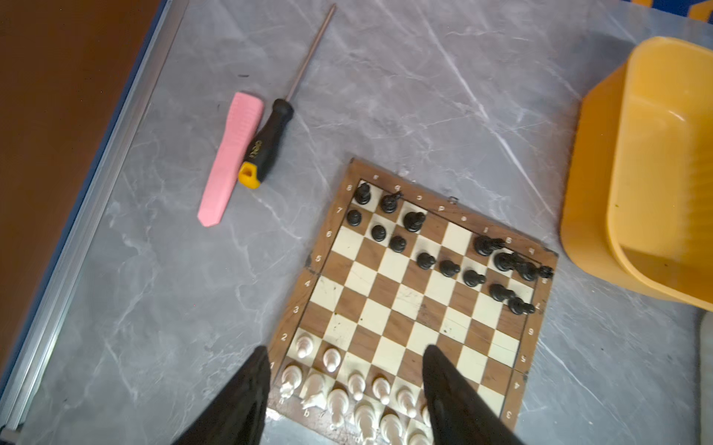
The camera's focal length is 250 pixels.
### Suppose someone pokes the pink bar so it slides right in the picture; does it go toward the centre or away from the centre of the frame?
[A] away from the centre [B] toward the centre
[B] toward the centre

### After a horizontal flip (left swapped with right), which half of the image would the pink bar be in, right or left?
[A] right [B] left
[A] right

